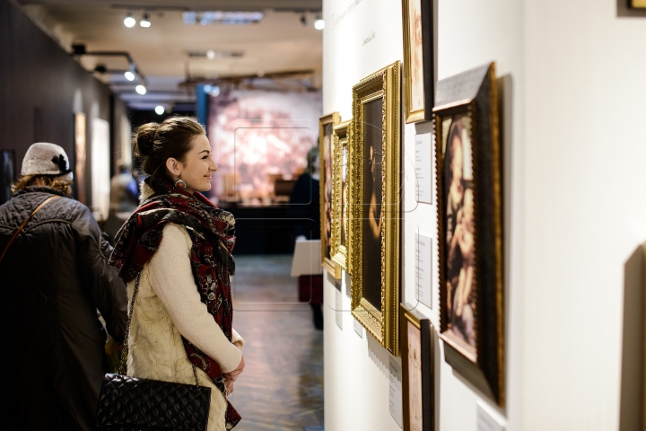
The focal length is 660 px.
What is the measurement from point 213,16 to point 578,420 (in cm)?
704

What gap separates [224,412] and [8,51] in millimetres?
4872

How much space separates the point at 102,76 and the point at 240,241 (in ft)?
20.6

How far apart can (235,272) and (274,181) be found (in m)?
0.44

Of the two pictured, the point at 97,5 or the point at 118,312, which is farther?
the point at 97,5

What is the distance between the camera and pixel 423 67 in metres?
1.76

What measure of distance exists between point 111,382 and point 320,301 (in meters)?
1.90

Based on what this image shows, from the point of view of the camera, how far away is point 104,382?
2.17 metres

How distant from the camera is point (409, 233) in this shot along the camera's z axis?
200cm

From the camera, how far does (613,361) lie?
4.42ft

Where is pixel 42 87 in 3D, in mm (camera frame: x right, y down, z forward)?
(-2993, -1365, 7094)

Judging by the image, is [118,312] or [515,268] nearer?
[515,268]

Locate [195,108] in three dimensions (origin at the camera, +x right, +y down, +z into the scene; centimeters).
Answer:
(-62, -52, 324)

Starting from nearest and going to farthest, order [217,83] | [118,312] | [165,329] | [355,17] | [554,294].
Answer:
[554,294] → [165,329] → [355,17] → [118,312] → [217,83]

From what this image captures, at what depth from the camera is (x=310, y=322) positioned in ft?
19.6

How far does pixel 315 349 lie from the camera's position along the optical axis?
20.6ft

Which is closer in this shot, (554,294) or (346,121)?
(554,294)

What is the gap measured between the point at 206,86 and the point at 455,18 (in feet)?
10.3

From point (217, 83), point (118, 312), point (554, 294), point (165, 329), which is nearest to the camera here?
point (554, 294)

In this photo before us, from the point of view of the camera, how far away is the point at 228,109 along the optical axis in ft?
10.8

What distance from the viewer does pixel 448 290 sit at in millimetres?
1588

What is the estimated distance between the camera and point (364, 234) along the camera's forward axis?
2.51 m

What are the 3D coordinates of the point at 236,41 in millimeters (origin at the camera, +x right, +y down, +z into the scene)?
(-1172, -2349, 8992)
